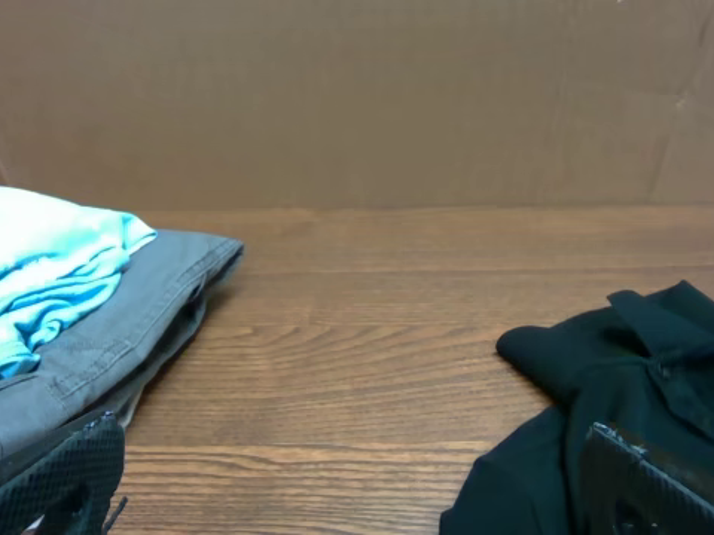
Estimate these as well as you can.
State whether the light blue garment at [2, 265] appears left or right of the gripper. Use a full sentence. To line up with the light blue garment at [2, 265], the gripper must shift left.
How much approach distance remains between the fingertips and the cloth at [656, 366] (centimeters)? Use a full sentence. Along where the gripper points, the separation between its tips and the cloth at [656, 366] is 18.8 cm.
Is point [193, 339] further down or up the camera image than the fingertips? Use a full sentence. Point [193, 339] is further up in the camera image.
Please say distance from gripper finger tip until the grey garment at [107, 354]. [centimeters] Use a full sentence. Measured from the fingertips, the grey garment at [107, 354] is 24.1 cm away.
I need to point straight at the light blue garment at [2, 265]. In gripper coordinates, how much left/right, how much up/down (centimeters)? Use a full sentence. It's 22.7 cm to the left and 6.0 cm down in the gripper's frame.
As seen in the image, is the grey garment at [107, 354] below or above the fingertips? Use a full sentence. In the image, the grey garment at [107, 354] is above the fingertips.
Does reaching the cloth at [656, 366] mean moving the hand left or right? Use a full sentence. To line up with the cloth at [656, 366], the gripper must shift right.
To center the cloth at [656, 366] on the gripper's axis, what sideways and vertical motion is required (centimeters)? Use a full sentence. Move the gripper 20.0 cm to the right and 12.6 cm down.
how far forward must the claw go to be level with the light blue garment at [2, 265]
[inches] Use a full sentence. The forward distance from the fingertips along the gripper's axis to the light blue garment at [2, 265] is 8.1 in.
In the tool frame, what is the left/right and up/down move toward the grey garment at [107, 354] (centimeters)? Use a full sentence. The gripper should go 14.7 cm to the left and 9.9 cm down.
